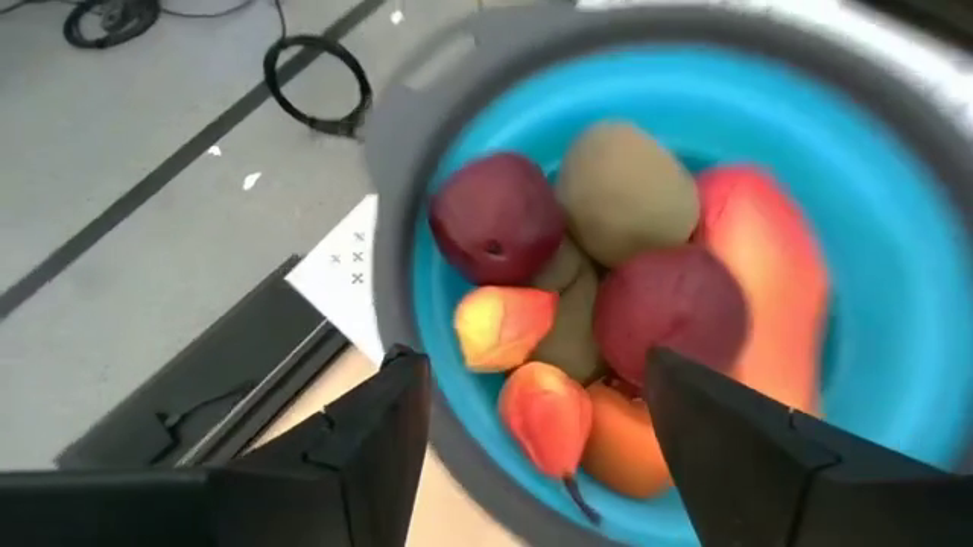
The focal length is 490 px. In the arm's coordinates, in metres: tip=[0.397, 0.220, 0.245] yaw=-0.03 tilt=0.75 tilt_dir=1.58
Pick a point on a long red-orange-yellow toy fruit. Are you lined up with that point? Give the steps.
Long red-orange-yellow toy fruit: pixel (505, 313)
Where the gripper would land, going straight down: (529, 399)
Error right in the picture ≈ -0.007 m
Error up in the picture ≈ 0.026 m
Picture right, in the arm's axes = (cos(yaw), sin(yaw)) = (cos(-0.03), sin(-0.03)) = (1.000, -0.030)
Picture up, in the arm's axes = (-sin(yaw), cos(yaw)) = (0.030, 1.000)
Move = error right · picture right + error up · picture up = -0.007 · (1.000, -0.030) + 0.026 · (0.030, 1.000) = (-0.006, 0.026) m
New position = tip + move = (0.397, 0.220) + (-0.006, 0.026) = (0.391, 0.246) m
Distance to move = √((-0.006)² + 0.026²) = 0.027 m
Lined up (within 0.02 m)? 0.027 ≥ 0.02, so no
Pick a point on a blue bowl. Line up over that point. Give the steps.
Blue bowl: pixel (732, 108)
Where the gripper would land, going straight down: (529, 399)
Error right in the picture ≈ 0.087 m
Error up in the picture ≈ 0.117 m
Picture right, in the arm's axes = (cos(yaw), sin(yaw)) = (cos(-0.03), sin(-0.03)) = (1.000, -0.030)
Picture up, in the arm's axes = (-sin(yaw), cos(yaw)) = (0.030, 1.000)
Move = error right · picture right + error up · picture up = 0.087 · (1.000, -0.030) + 0.117 · (0.030, 1.000) = (0.091, 0.114) m
New position = tip + move = (0.397, 0.220) + (0.091, 0.114) = (0.488, 0.334) m
Distance to move = √(0.091² + 0.114²) = 0.146 m
Already lined up (within 0.02 m)? 0.146 ≥ 0.02, so no
